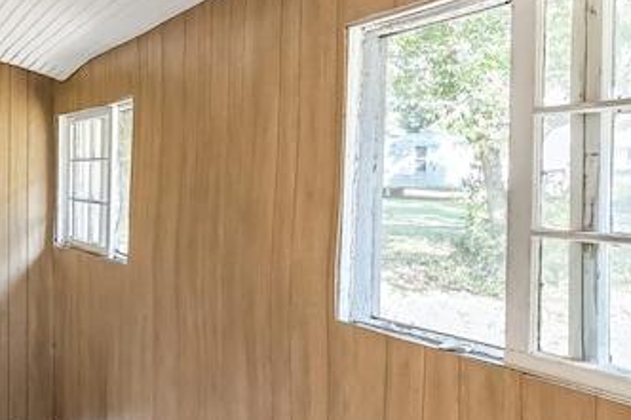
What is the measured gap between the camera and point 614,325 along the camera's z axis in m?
1.26

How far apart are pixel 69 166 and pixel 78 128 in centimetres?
26

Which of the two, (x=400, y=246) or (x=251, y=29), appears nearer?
(x=400, y=246)

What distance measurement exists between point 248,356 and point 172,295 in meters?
0.62

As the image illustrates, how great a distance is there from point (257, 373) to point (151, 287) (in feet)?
2.97

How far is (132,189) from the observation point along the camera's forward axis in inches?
124

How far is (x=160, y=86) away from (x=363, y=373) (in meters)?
1.61

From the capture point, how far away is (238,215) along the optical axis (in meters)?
2.26

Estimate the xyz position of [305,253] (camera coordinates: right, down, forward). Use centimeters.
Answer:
(-3, 11, 194)

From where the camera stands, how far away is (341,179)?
1.82 meters

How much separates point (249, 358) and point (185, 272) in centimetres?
53

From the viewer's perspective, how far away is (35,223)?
443cm

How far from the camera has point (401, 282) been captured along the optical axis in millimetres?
1732

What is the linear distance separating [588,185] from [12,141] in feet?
12.3

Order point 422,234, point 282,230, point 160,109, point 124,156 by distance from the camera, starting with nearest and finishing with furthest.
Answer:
point 422,234 < point 282,230 < point 160,109 < point 124,156

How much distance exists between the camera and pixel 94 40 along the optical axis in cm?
340

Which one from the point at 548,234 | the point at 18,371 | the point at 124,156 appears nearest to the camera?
the point at 548,234

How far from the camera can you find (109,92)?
3533 mm

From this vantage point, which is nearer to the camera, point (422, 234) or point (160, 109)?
point (422, 234)

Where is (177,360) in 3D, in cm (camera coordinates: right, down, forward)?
(-48, 52, 265)

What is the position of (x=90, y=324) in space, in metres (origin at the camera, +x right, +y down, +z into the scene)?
(-1.10, 0.55, 3.70)

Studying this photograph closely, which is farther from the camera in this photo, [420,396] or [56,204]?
[56,204]

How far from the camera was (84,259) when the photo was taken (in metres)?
3.80
